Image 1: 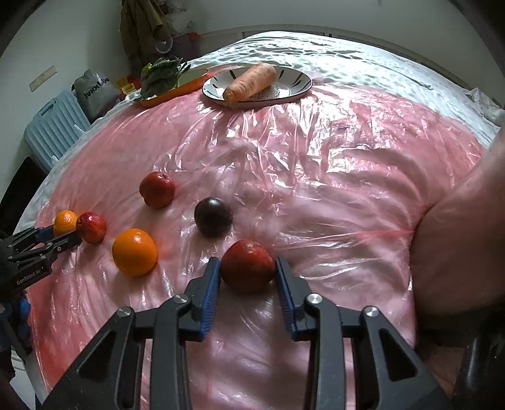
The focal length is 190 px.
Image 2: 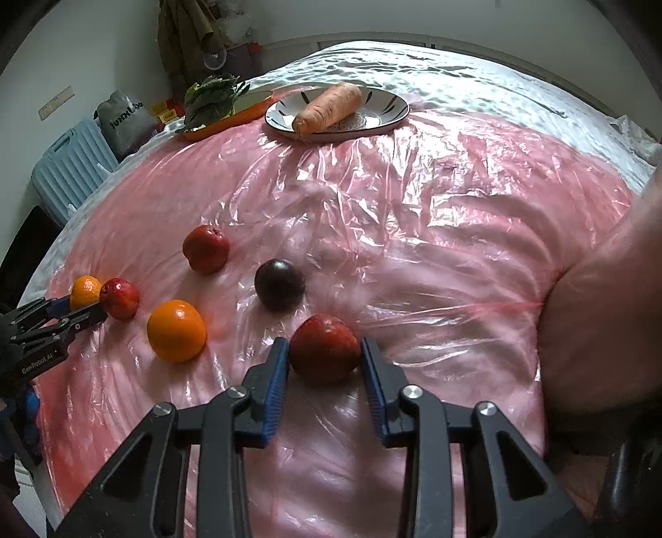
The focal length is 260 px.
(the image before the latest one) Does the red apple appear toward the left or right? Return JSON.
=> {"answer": "left"}
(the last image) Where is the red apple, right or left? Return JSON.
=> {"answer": "left"}
